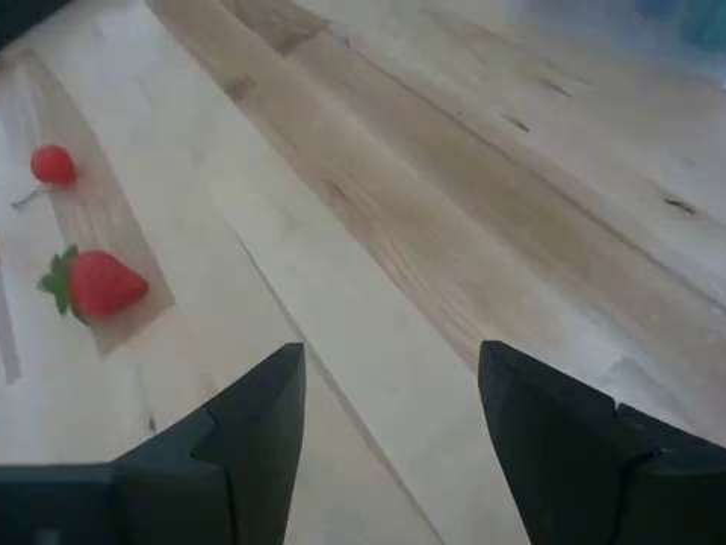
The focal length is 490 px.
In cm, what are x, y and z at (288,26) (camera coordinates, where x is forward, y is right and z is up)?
(33.2, -5.1, 16.7)

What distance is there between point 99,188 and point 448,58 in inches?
8.93

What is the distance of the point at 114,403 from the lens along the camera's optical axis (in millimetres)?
222

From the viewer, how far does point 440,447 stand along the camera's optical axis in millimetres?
173

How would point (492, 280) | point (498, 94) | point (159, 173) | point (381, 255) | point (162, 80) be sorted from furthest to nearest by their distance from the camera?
point (162, 80) > point (159, 173) > point (498, 94) > point (381, 255) > point (492, 280)

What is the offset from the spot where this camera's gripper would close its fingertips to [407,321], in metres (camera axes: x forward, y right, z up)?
(0.091, 0.011, -0.001)

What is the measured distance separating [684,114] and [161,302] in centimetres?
25.3

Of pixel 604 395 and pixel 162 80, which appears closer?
pixel 604 395

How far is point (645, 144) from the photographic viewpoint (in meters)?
0.21

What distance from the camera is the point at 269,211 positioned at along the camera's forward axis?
253mm

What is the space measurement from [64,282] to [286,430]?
19.7 centimetres

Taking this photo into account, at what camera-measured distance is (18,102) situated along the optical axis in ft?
1.31

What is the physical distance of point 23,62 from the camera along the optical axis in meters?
0.43

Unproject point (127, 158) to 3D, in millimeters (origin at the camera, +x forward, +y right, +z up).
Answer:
(313, -153, 74)

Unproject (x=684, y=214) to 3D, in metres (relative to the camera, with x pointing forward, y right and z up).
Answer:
(0.189, 0.122, 0.022)

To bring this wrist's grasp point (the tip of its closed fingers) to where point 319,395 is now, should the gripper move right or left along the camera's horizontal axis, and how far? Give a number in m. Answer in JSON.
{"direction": "left", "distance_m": 0.024}

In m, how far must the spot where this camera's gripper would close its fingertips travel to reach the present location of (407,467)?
0.08

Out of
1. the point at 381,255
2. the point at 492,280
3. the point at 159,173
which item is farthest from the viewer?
the point at 159,173

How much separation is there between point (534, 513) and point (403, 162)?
18.6cm

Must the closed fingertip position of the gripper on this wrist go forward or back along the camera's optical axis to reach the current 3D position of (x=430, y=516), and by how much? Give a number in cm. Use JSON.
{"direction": "forward", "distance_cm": 5.4}

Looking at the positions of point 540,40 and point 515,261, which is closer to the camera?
point 515,261

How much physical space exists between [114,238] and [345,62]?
171 mm

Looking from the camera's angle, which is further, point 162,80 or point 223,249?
point 162,80

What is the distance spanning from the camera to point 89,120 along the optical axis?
351 millimetres

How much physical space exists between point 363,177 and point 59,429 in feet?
0.62

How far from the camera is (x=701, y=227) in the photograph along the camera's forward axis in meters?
0.18

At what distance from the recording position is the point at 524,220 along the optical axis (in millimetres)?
207
